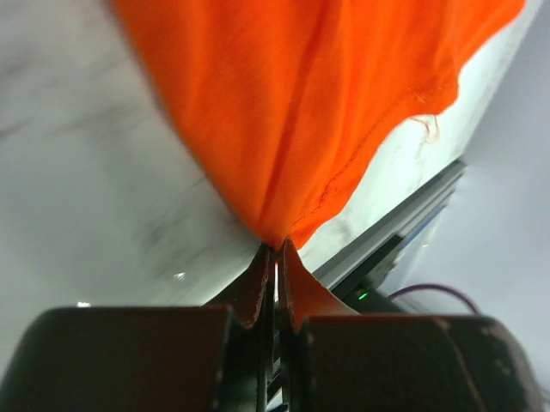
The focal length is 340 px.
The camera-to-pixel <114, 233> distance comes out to 0.08 m.
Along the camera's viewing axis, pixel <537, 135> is 0.41 m out.
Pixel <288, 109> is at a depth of 0.11 m.
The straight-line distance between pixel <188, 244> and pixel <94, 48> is 0.06 m.
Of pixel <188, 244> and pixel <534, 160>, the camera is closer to pixel <188, 244>.
